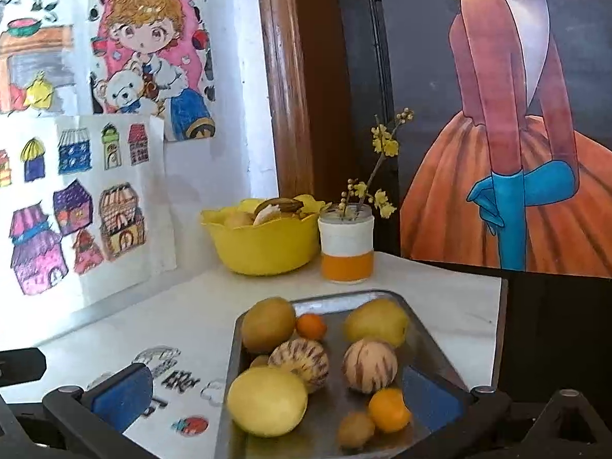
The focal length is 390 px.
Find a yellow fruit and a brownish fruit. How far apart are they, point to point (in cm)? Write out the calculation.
Yellow fruit: at (376, 323), depth ≈ 35.5 cm
Brownish fruit: at (269, 324), depth ≈ 39.4 cm
Offset across the image ≈ 10.2 cm
Depth offset = 39.4 - 35.5 = 3.9 cm
Total distance = √(offset across the image² + depth offset²) = √(10.2² + 3.9²) = 10.9 cm
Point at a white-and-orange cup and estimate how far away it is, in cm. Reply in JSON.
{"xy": [346, 251], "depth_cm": 54.7}
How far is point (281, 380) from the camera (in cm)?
28.5
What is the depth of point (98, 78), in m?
0.456
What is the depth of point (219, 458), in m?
0.255
